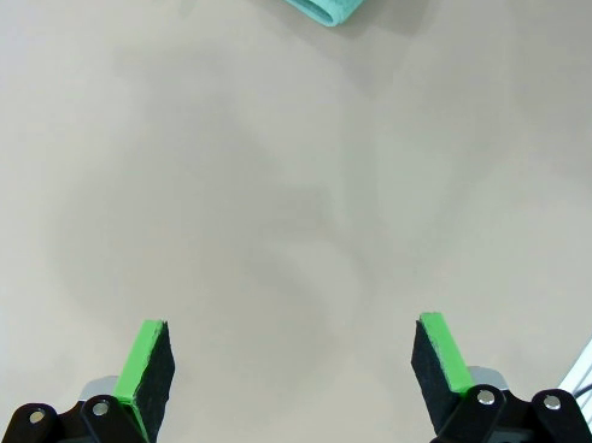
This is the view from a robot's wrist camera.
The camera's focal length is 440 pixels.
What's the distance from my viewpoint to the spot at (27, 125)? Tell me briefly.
Close to 30.5cm.
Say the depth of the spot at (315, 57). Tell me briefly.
The depth is 29.3cm.
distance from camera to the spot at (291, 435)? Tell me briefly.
I'd estimate 30.4cm.
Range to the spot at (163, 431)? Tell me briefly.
Maybe 30.9cm.
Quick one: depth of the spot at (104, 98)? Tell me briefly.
That's 30.1cm.
